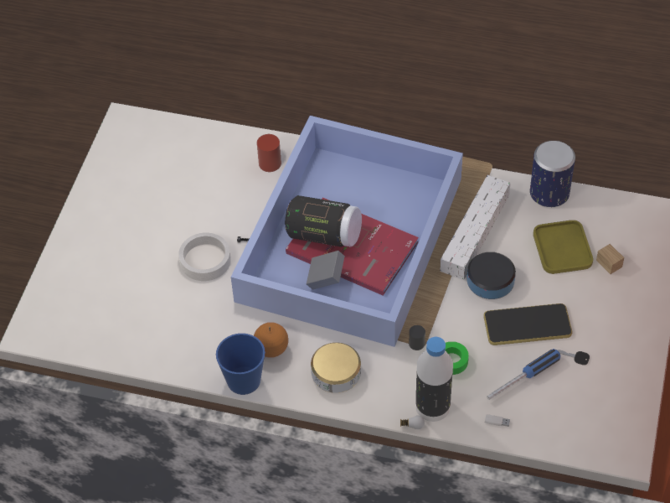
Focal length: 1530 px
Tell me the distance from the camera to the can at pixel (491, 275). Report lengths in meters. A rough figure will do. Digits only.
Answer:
2.7
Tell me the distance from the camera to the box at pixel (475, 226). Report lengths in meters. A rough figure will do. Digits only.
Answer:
2.8
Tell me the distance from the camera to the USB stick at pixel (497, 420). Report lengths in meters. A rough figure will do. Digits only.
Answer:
2.5
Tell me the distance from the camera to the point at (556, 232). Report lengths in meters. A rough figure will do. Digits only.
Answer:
2.8
